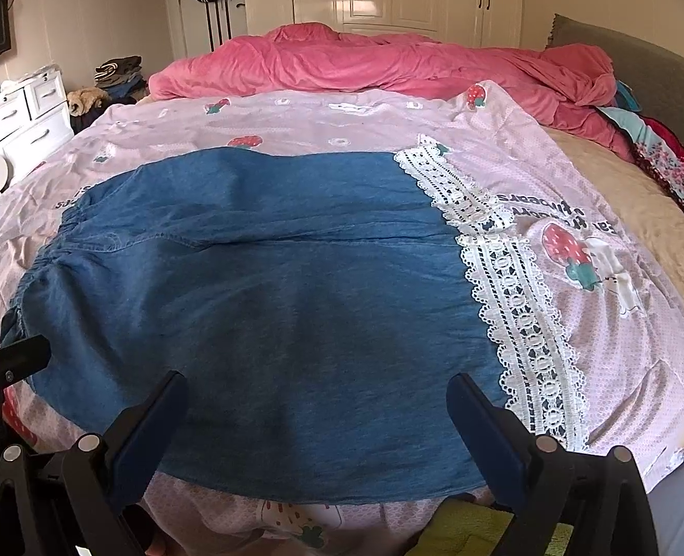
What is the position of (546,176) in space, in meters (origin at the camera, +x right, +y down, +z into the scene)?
(0.321, -0.159, 0.403)

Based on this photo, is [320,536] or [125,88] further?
[125,88]

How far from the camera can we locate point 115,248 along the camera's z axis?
9.55 inches

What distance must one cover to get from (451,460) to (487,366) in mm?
65

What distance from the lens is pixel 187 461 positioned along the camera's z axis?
144 mm

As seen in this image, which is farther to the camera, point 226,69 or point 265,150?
point 226,69

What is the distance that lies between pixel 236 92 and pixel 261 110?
0.888ft

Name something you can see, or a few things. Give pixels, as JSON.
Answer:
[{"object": "lace hems", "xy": [518, 309]}]

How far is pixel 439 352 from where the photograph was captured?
19.4cm

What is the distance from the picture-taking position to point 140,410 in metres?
0.07

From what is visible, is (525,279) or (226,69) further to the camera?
(226,69)

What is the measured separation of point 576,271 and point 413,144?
0.31m

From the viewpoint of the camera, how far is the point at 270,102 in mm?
601

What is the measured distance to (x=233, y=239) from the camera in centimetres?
25.4

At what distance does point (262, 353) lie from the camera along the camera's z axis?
183 millimetres

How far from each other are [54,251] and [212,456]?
275 millimetres

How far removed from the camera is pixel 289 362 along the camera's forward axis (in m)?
0.18

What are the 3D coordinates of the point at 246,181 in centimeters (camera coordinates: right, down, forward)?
(-10.8, -11.2, 34.3)
